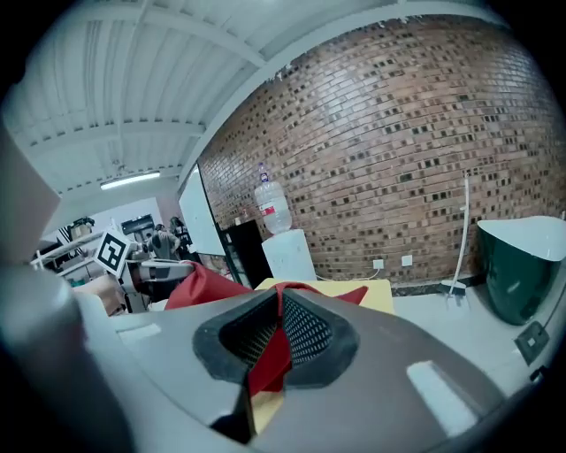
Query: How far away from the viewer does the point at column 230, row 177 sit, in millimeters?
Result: 1745 millimeters
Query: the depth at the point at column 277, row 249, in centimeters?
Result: 110.0 centimeters
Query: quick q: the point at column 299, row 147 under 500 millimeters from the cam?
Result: No
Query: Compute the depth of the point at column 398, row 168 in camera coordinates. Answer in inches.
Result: 29.3 inches
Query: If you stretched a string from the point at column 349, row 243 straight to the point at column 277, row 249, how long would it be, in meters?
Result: 0.653 meters
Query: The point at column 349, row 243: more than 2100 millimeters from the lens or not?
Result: No
